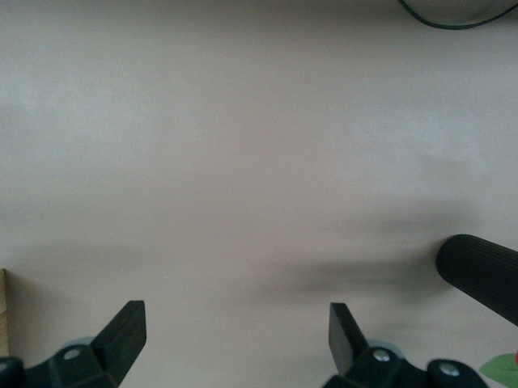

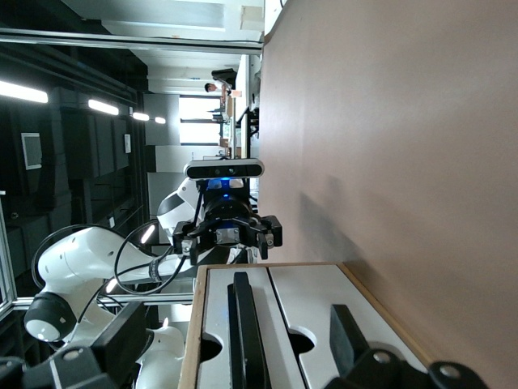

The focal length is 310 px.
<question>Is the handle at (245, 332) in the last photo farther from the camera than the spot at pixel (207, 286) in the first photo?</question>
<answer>no</answer>
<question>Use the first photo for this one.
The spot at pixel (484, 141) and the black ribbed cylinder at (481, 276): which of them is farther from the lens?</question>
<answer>spot at pixel (484, 141)</answer>
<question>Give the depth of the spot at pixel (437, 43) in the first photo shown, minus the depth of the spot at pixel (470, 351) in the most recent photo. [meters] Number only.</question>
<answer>0.302</answer>
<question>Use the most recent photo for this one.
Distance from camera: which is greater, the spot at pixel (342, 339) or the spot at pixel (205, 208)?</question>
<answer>spot at pixel (205, 208)</answer>
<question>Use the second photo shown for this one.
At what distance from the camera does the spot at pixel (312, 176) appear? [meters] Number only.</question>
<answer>0.613</answer>
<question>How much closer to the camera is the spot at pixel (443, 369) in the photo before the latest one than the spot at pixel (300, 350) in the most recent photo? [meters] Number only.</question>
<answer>0.172</answer>
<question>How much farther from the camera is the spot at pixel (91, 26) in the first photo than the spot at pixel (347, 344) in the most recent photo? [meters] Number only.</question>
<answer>0.368</answer>
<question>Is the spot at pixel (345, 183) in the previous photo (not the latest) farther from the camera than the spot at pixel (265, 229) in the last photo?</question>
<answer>yes</answer>
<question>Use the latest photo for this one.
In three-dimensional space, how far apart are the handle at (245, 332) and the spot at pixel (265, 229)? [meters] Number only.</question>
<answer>0.217</answer>
